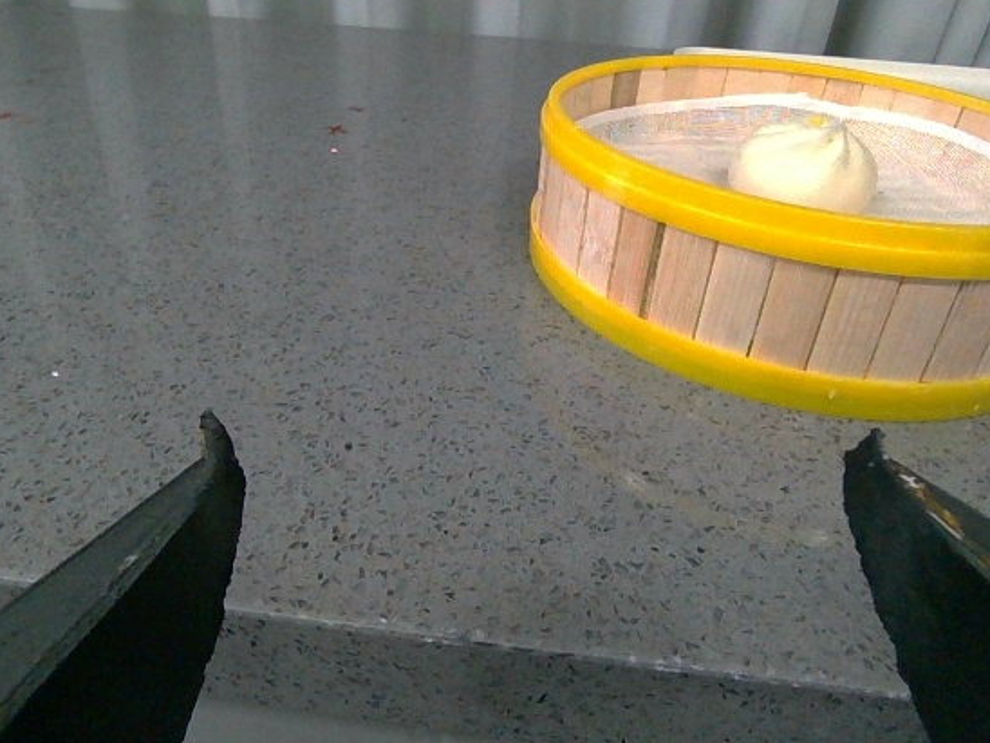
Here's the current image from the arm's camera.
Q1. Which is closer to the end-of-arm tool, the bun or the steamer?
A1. The steamer

